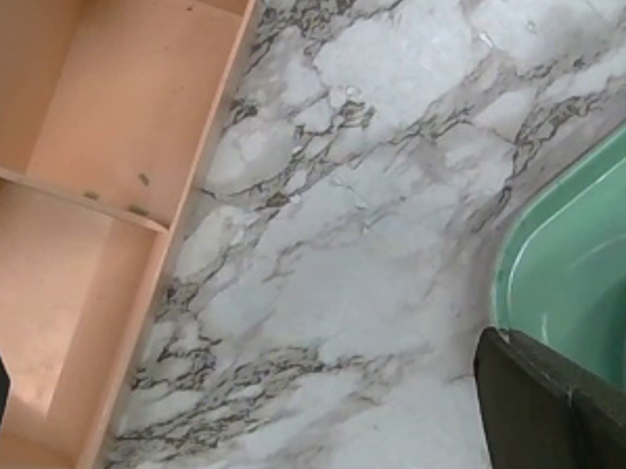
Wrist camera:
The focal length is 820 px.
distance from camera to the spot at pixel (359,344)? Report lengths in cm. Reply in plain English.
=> The distance from the camera to the spot at pixel (359,344) comes out to 29.3 centimeters.
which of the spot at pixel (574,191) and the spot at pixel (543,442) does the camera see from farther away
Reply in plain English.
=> Comparing how far the spot at pixel (574,191) and the spot at pixel (543,442) are from the camera, the farther is the spot at pixel (574,191).
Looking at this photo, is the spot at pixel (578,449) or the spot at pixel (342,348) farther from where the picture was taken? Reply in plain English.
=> Seen from the camera, of the spot at pixel (578,449) and the spot at pixel (342,348) the further one is the spot at pixel (342,348).
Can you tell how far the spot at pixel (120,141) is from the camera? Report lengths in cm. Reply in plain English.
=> The distance from the camera to the spot at pixel (120,141) comes out to 28.9 centimeters.
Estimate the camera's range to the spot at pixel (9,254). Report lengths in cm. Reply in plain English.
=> From the lens, the spot at pixel (9,254) is about 27.0 centimeters away.
